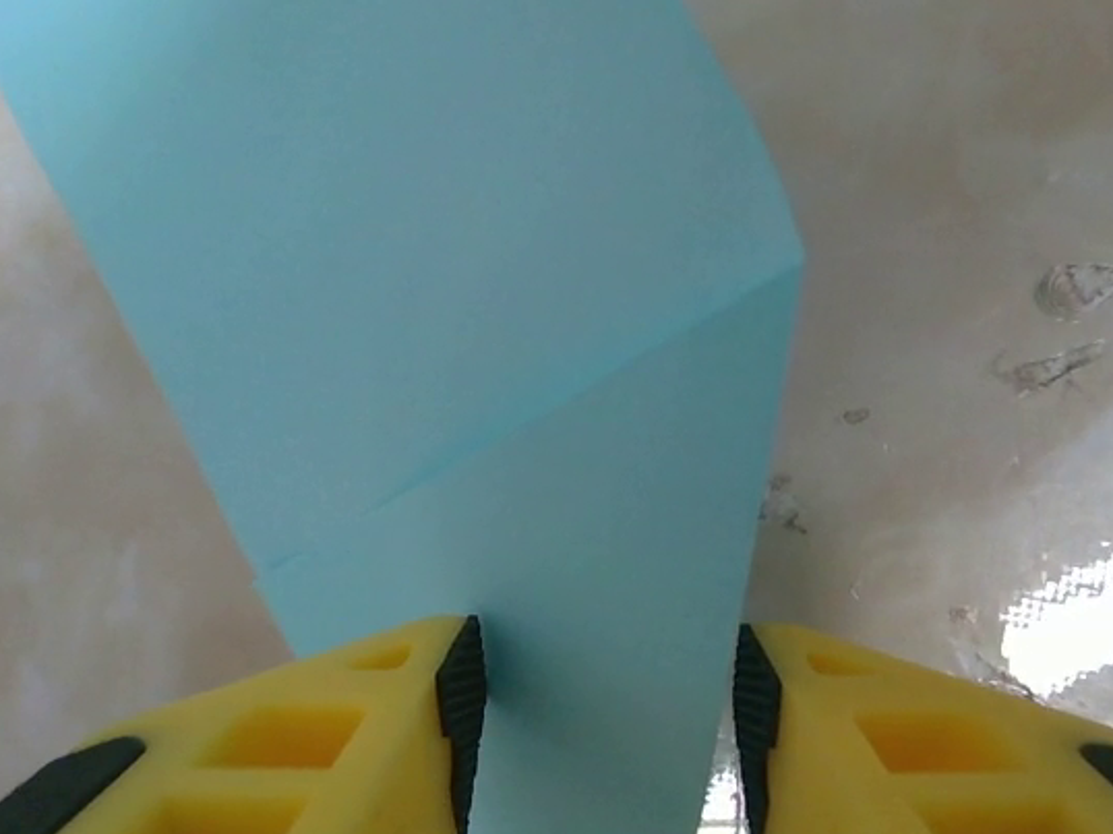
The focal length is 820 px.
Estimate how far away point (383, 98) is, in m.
0.117
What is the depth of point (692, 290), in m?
0.108
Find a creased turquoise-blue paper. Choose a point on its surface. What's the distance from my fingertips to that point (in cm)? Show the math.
Where the fingertips would meet: at (609, 660), depth ≈ 9.4 cm
Creased turquoise-blue paper: at (398, 147), depth ≈ 11.7 cm
Ahead = object depth − fingertip depth = 11.7 − 9.4 = 2.3 cm
Right of the fingertips ≈ -3.0 cm
Down from the fingertips ≈ -6.5 cm
Straight-line distance = √(ahead² + right² + down²) = √(2.3² + (-3.0)² + (-6.5)²) = 7.5 cm
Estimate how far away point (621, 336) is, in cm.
11.0
